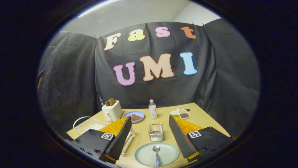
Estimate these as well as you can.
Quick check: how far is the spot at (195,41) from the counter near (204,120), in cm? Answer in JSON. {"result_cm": 112.0}
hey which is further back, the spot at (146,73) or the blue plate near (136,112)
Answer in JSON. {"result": "spot at (146,73)"}
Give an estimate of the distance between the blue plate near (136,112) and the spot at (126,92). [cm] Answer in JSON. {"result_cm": 36.3}
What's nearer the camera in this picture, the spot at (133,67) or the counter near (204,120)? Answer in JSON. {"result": "counter near (204,120)"}
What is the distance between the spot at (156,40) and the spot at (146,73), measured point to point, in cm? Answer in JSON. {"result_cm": 54.5}
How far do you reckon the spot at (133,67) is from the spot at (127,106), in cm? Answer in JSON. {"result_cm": 61.4}
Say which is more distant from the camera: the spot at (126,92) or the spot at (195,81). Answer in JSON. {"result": "spot at (126,92)"}
